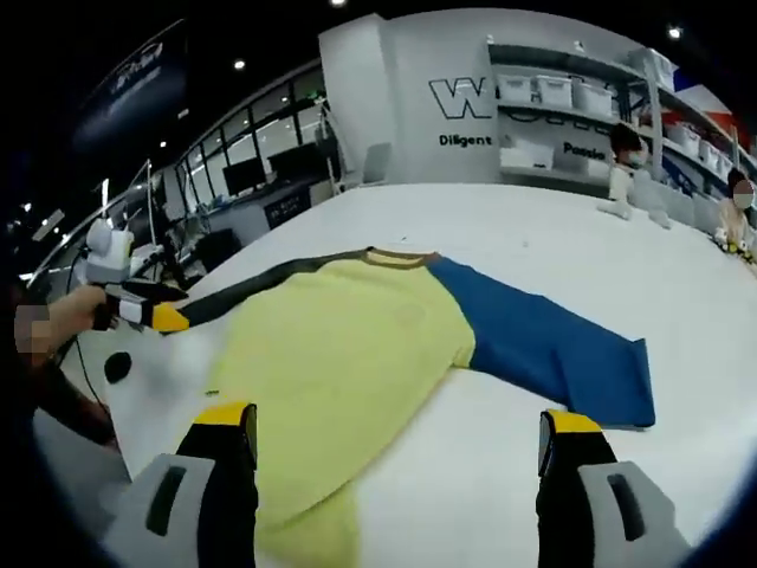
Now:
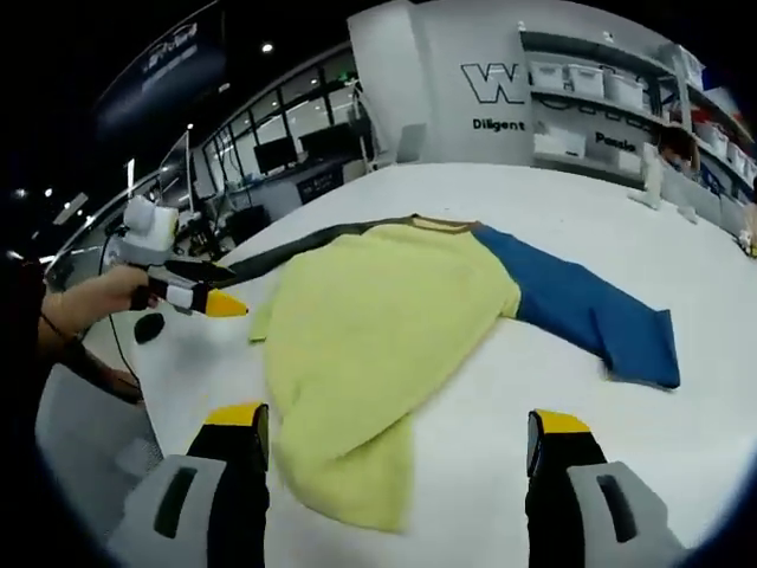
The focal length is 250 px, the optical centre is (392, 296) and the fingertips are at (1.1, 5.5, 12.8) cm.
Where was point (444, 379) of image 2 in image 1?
[390, 441]
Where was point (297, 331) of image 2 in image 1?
[248, 385]
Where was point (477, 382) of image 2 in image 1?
[426, 443]
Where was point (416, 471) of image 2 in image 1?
[362, 535]
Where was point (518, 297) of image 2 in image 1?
[472, 343]
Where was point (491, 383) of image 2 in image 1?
[440, 443]
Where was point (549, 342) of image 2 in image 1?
[506, 391]
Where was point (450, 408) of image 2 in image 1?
[397, 472]
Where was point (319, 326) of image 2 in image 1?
[269, 379]
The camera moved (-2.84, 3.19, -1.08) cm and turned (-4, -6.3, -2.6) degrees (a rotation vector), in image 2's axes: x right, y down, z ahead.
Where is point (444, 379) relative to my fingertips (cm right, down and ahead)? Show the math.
In image 1: (390, 441)
Lens distortion: too large to triangulate
Depth ≈ 18.4 cm
Right of the camera ≈ 4.0 cm
Down from the camera ≈ 6.4 cm
Offset = (right, down, depth) - fingertips = (4.0, 6.4, 18.4) - (1.1, 5.5, 12.8) = (2.9, 0.9, 5.6) cm
Between the fingers? no
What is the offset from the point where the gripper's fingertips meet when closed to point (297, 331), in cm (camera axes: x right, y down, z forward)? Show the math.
In image 1: (248, 385)
Lens distortion: too large to triangulate
Depth ≈ 25.5 cm
Right of the camera ≈ -10.3 cm
Down from the camera ≈ 3.8 cm
Offset = (right, down, depth) - fingertips = (-10.3, 3.8, 25.5) - (1.1, 5.5, 12.8) = (-11.4, -1.7, 12.7) cm
Between the fingers? no
